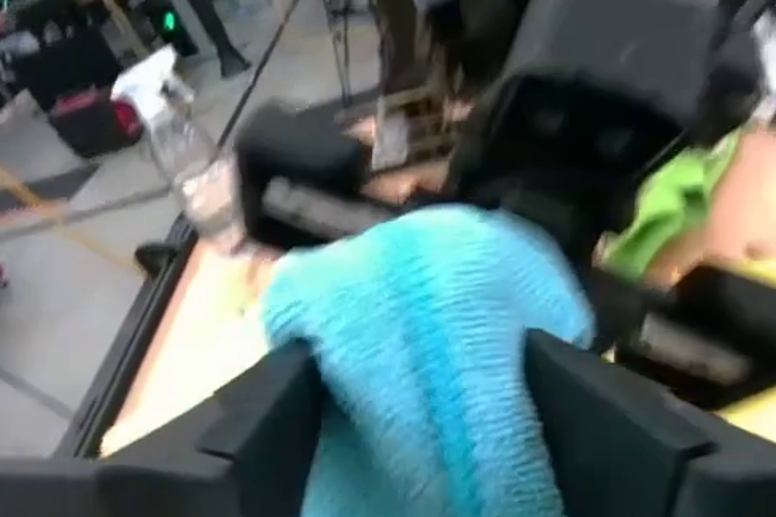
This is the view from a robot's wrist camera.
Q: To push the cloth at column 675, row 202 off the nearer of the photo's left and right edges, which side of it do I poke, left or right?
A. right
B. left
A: B
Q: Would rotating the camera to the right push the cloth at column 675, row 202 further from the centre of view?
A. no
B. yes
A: A
